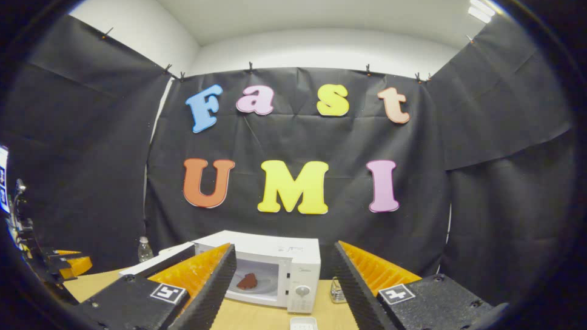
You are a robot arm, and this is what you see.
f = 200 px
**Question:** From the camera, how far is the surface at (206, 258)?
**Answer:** 11.4 centimetres or so.

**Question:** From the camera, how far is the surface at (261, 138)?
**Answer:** 106.7 centimetres or so.

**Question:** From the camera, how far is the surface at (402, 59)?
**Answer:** 156.3 centimetres or so.

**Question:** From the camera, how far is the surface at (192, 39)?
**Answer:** 182.6 centimetres or so.

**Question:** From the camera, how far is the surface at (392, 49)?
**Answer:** 161.6 centimetres or so.

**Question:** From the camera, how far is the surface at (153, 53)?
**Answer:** 129.3 centimetres or so.

